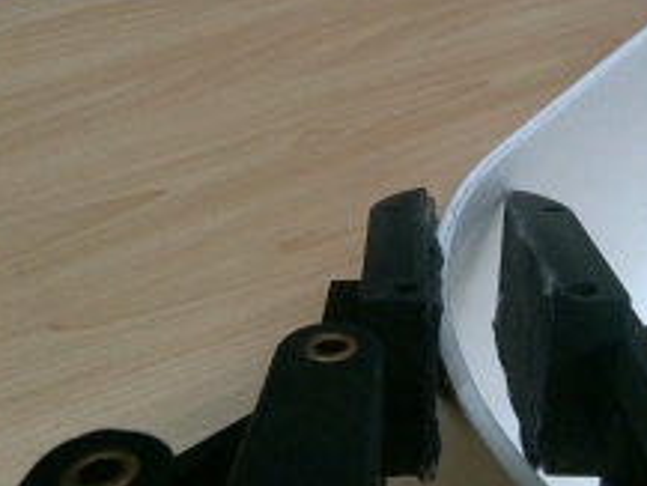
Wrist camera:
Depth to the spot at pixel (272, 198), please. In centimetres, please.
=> Approximately 29.3 cm
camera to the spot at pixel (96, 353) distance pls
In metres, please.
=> Approximately 0.248 m
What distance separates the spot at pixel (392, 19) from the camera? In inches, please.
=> Approximately 15.0 in
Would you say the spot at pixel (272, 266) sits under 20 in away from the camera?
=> Yep
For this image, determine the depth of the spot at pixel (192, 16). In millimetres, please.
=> Approximately 387 mm
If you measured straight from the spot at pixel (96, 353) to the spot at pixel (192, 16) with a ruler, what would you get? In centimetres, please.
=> Approximately 22.2 cm
